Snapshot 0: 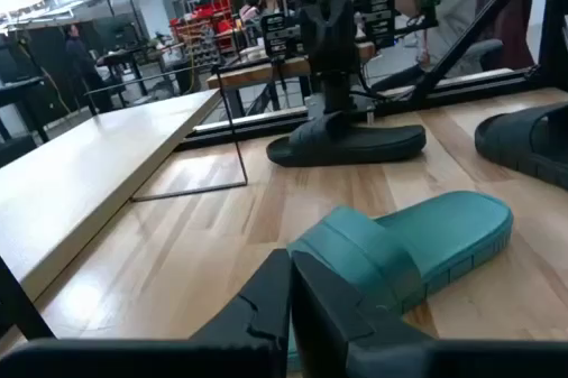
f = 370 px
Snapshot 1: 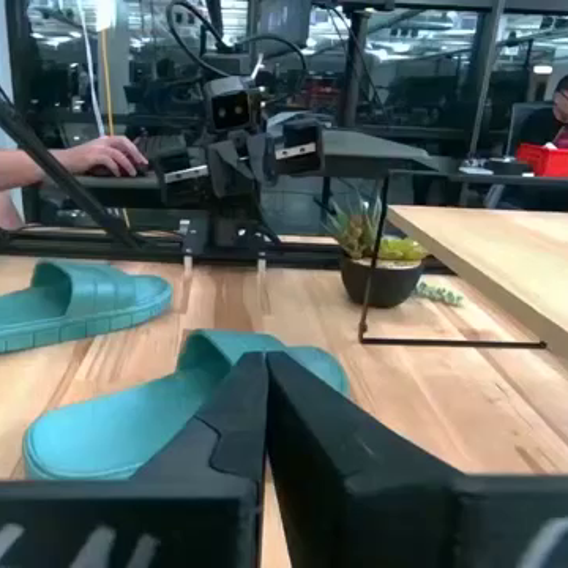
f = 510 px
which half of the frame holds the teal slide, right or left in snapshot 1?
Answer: left
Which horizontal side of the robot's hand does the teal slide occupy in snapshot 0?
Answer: right
